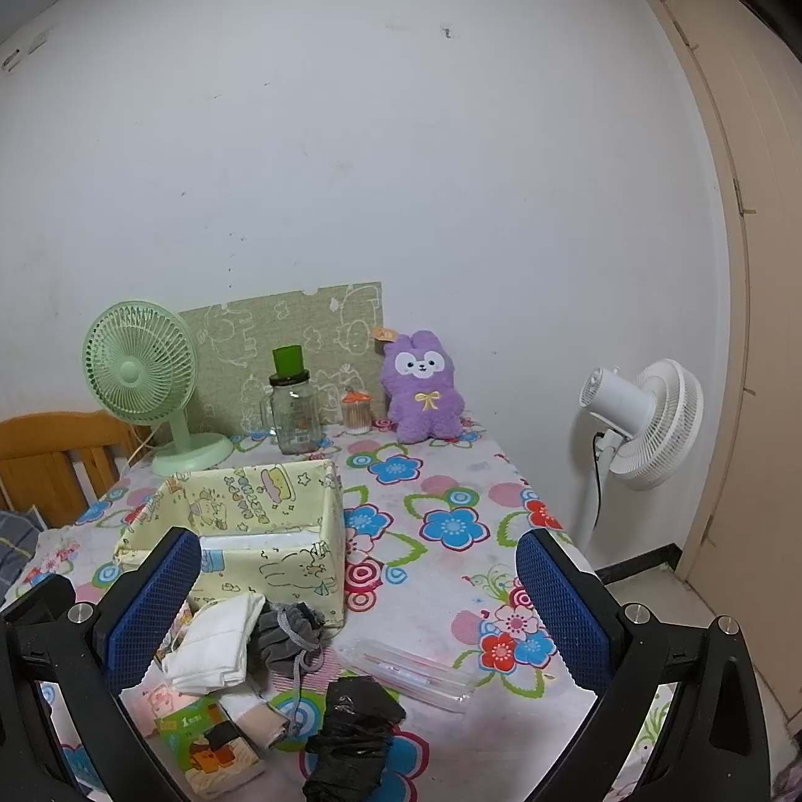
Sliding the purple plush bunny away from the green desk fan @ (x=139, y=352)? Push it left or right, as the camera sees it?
right
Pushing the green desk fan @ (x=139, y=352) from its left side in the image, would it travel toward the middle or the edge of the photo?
the middle
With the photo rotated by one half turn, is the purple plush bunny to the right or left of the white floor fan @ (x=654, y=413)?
right
